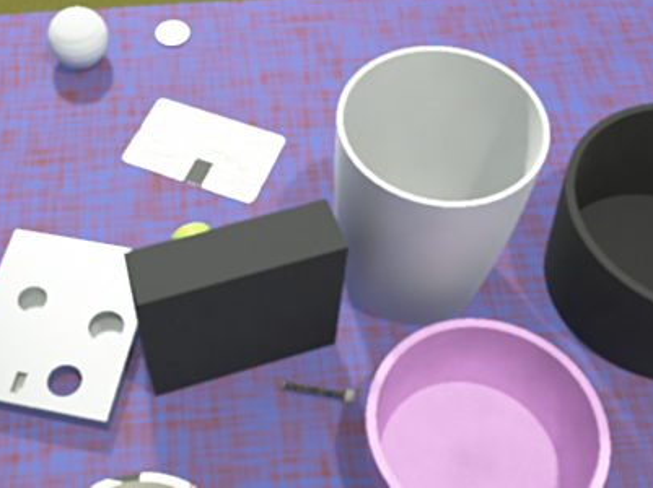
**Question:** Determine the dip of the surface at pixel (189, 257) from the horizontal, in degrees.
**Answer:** 0

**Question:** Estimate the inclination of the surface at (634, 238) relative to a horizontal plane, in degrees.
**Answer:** 0

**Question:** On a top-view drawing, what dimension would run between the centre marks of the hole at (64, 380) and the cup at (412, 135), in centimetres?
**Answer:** 19.9

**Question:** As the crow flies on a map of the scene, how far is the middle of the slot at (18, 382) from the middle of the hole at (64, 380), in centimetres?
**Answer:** 2.3

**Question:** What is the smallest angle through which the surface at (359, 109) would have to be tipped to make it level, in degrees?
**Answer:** 89

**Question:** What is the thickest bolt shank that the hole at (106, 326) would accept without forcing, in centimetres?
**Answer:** 2.0

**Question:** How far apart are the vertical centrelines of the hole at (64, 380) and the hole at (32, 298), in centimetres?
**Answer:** 5.3

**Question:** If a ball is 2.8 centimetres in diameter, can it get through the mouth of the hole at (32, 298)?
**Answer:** Nope.

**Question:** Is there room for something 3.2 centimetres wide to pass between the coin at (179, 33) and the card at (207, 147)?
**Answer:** Yep.

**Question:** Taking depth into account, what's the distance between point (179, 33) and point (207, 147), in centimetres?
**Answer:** 10.0

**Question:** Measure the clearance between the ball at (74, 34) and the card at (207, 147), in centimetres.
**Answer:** 4.8

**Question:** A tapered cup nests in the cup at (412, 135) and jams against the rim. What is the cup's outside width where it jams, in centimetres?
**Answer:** 9.3

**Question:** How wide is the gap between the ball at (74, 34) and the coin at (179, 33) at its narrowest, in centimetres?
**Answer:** 3.5

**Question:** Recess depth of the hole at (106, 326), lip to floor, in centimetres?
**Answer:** 0.8

